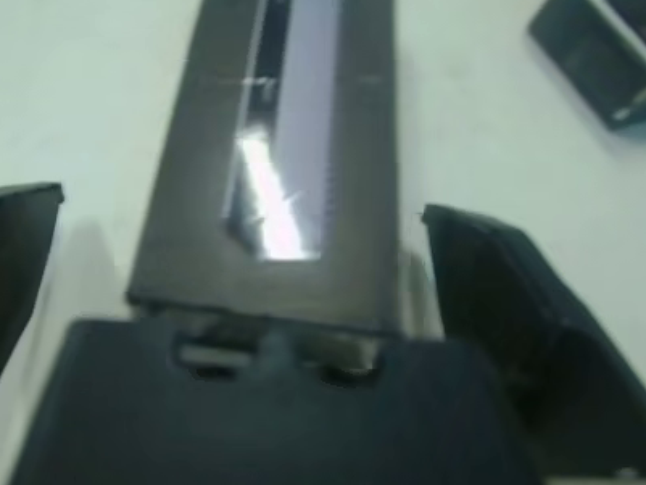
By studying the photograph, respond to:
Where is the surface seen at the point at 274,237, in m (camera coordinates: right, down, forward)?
(-0.010, -0.001, 0.099)

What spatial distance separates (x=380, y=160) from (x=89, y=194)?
78mm

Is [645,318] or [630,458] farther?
[645,318]

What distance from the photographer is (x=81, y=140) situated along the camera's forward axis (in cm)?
13.0

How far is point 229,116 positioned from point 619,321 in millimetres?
113

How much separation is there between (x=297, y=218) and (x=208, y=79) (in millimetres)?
44

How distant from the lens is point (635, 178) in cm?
16.1

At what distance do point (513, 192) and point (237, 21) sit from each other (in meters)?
0.093

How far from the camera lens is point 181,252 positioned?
0.094 m

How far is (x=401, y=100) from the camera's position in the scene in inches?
6.26

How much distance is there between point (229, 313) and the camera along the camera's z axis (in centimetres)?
9.1

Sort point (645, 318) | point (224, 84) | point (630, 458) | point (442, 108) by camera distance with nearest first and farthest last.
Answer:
point (630, 458) < point (224, 84) < point (645, 318) < point (442, 108)

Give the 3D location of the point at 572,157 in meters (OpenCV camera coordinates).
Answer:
(0.075, -0.026, 0.161)

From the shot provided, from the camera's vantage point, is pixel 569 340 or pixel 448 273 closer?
pixel 569 340

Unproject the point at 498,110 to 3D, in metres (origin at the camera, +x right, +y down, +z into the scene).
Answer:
(0.055, -0.042, 0.164)

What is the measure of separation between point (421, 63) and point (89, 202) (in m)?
0.117

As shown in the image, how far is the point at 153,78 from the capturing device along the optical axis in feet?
0.474

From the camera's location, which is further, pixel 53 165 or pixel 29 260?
pixel 53 165

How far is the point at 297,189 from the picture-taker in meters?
0.106

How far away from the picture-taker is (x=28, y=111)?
0.130 metres

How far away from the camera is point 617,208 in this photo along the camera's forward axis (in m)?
0.154

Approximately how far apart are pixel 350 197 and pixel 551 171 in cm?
8.0

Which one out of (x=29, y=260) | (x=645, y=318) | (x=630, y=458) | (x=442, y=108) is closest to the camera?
(x=630, y=458)
